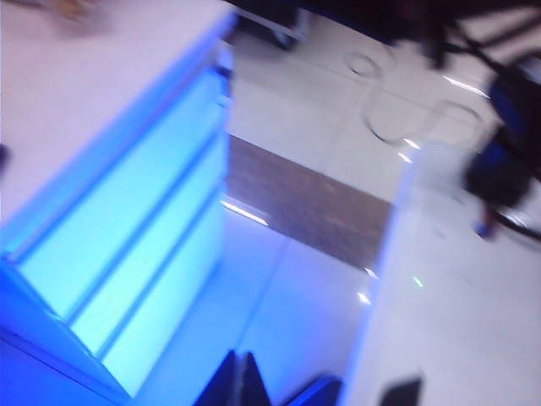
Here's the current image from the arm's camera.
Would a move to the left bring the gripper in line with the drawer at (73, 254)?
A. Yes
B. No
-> A
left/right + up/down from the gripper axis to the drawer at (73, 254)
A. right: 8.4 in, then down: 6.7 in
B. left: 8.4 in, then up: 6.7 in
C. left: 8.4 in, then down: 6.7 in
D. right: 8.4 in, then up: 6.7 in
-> C
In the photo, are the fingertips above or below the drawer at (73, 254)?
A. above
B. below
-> B
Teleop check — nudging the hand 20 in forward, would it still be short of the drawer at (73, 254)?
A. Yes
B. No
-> B
